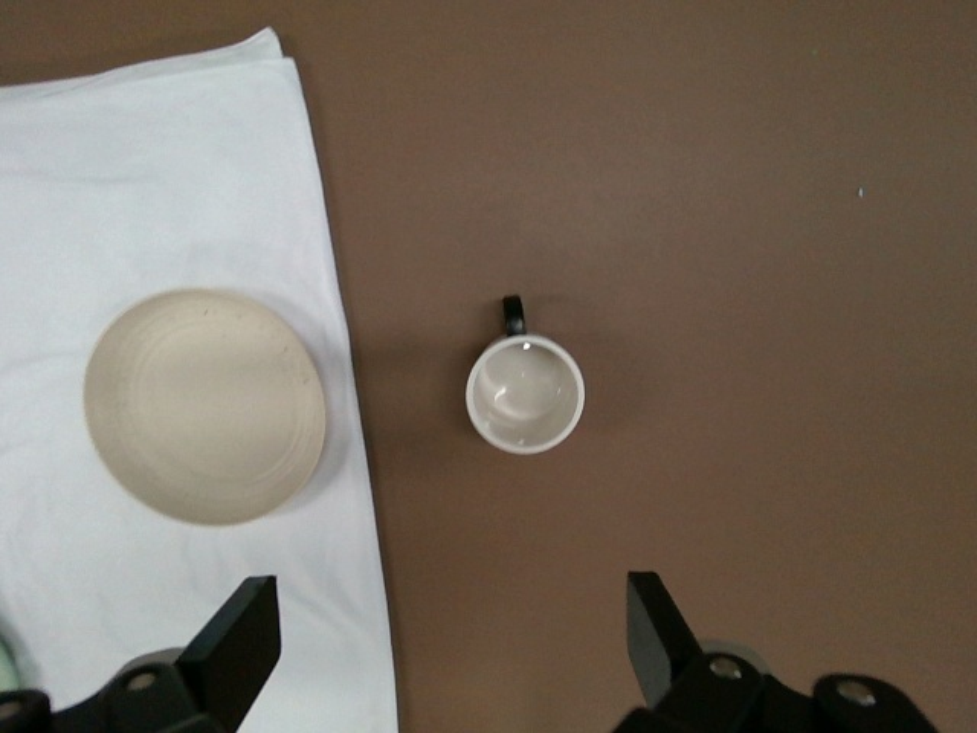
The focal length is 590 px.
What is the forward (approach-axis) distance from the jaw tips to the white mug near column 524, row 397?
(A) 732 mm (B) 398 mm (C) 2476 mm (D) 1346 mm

(B)

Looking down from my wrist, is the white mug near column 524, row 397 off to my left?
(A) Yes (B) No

(B)

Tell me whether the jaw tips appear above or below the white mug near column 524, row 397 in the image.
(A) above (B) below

(B)

